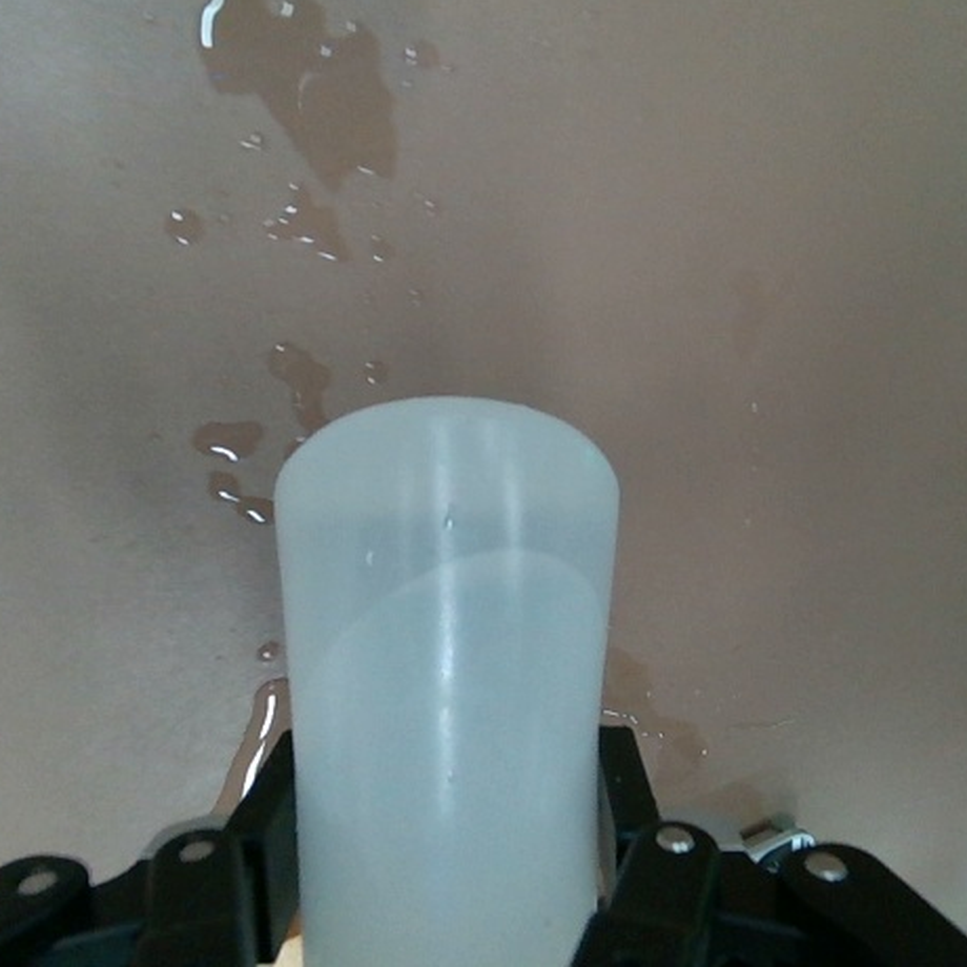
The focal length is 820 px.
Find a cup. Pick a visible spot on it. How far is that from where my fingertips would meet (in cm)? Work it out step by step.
Where the fingertips would meet: at (457, 762), depth: about 16.4 cm
Cup: at (448, 524), depth: about 11.5 cm
Forward = object depth - fingertip depth = 11.5 - 16.4 = -4.9 cm
Right of the fingertips: about 0.2 cm
Down from the fingertips: about -5.1 cm
Distance = sqrt(forward^2 + right^2 + down^2) = sqrt((-4.9)^2 + 0.2^2 + (-5.1)^2) = 7.1 cm
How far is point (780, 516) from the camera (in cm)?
41.7
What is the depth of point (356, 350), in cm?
29.5
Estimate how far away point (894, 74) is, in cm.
34.6
